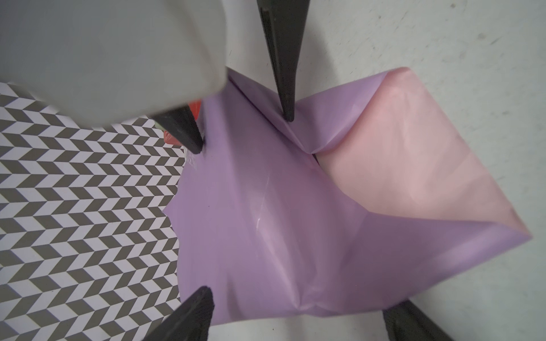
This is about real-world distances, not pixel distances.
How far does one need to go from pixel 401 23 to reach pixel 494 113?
67 mm

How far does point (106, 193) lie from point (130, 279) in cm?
18.4

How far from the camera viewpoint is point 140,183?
1.536 ft

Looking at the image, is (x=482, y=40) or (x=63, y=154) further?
(x=63, y=154)

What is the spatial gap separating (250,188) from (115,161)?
1.730ft

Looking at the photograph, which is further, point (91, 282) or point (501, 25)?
point (91, 282)

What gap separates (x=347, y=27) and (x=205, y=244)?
179 millimetres

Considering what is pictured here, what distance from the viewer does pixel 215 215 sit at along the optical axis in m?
0.126

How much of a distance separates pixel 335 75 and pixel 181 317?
6.25 inches

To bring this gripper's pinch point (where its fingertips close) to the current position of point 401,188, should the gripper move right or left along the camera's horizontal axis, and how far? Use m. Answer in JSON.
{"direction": "right", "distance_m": 0.068}

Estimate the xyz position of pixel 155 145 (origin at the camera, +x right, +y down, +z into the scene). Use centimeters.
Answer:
(-35.6, -8.6, 51.7)

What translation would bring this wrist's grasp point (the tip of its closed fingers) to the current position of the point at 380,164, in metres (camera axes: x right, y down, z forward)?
(0.060, -0.060, 0.027)

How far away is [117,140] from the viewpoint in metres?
0.469

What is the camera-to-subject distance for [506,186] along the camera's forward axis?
0.082 m

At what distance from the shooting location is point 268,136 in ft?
0.396

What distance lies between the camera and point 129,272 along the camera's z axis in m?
0.403

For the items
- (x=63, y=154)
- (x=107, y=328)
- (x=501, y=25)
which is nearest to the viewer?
(x=501, y=25)

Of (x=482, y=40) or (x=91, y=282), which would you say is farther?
(x=91, y=282)

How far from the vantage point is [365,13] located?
12.5 centimetres

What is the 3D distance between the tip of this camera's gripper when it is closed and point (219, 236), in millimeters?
54

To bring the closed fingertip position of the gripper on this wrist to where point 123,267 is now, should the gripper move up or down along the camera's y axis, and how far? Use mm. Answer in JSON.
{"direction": "down", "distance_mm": 123}

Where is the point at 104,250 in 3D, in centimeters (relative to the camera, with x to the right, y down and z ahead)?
(-37.8, 13.7, 39.3)

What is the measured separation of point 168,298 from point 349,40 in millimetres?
540

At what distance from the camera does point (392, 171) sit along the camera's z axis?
0.115m

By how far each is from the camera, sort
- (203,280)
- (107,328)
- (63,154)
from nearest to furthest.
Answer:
1. (203,280)
2. (107,328)
3. (63,154)

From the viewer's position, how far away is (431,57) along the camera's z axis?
10.0 centimetres

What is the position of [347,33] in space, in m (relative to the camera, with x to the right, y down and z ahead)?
(0.043, -0.097, 0.135)
